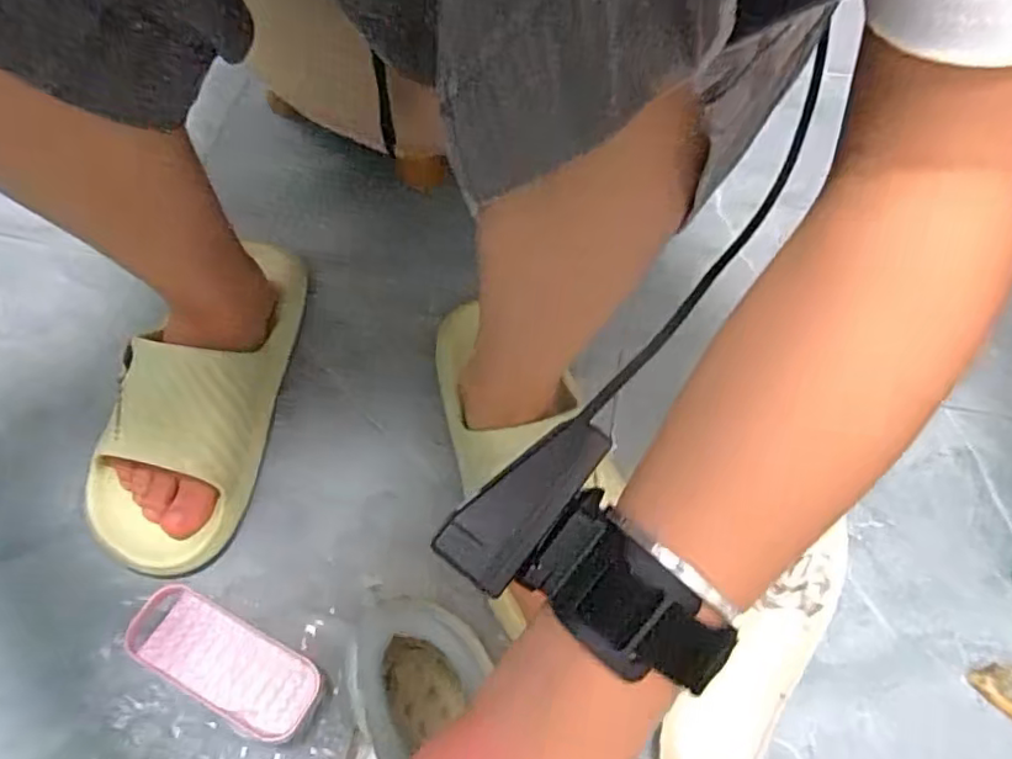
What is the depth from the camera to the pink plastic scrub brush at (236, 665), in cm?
42.4
